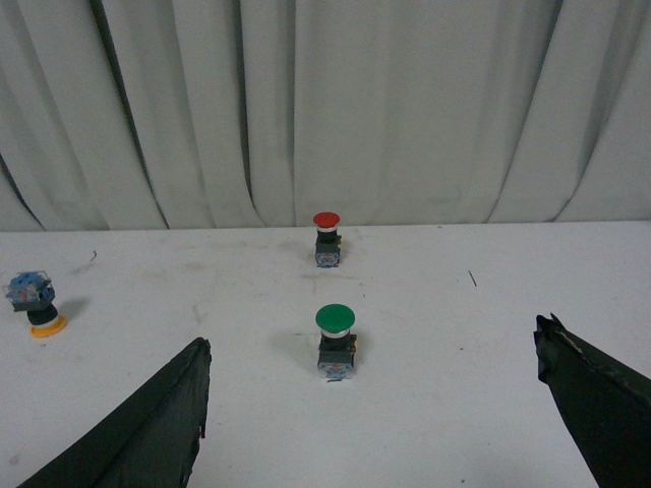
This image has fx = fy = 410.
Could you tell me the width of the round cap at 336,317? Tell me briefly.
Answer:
The estimated width of the round cap at 336,317 is 1.5 inches.
